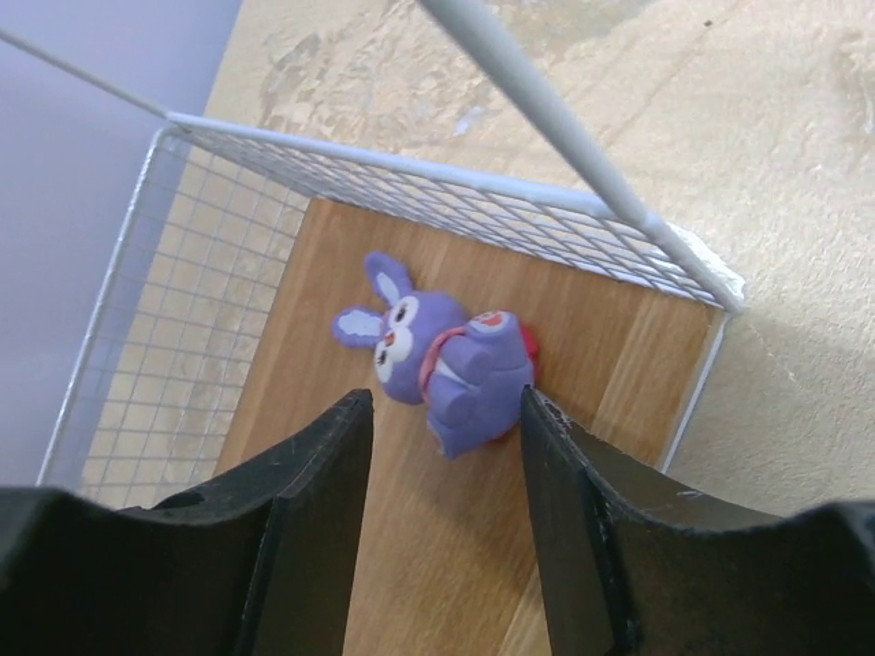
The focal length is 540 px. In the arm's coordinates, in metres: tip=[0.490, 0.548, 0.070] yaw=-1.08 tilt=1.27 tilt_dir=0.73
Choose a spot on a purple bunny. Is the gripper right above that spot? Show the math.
Purple bunny: pixel (445, 358)
Where the gripper would land: (443, 401)
Error right in the picture ≈ 0.002 m
Error up in the picture ≈ 0.012 m
Picture right, in the arm's axes = (cos(yaw), sin(yaw)) = (cos(-1.08), sin(-1.08)) = (0.471, -0.882)
Picture up, in the arm's axes = (-sin(yaw), cos(yaw)) = (0.882, 0.471)
Move = error right × picture right + error up × picture up = 0.002 × (0.471, -0.882) + 0.012 × (0.882, 0.471) = (0.012, 0.004) m
Target = tip + move = (0.490, 0.548) + (0.012, 0.004) = (0.502, 0.552) m
Length of the move = √(0.012² + 0.004²) = 0.013 m
Lined up (within 0.02 m)? 0.013 < 0.02, so yes
